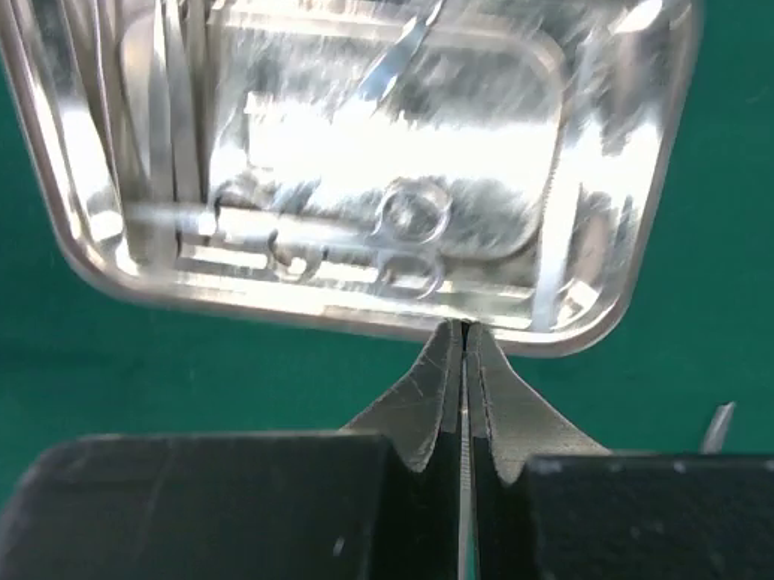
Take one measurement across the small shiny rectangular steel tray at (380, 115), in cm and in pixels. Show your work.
Physical size ≈ 25.7 cm
Edges: (8, 68), (668, 150)
Size in the image = sqrt((668 - 8)^2 + (150 - 68)^2) = 665 px
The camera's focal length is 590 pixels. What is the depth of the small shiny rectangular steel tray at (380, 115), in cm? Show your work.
Distance from the camera = focal length * physical size / size in the image = 590 * 25.7 / 665 = 22.8 cm
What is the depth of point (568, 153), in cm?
22.2
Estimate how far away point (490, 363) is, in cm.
11.2
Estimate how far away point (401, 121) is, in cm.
22.4
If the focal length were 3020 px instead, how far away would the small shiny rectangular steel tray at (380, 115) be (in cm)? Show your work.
Distance from the camera = focal length * physical size / size in the image = 3020 * 25.7 / 665 = 116.7 cm
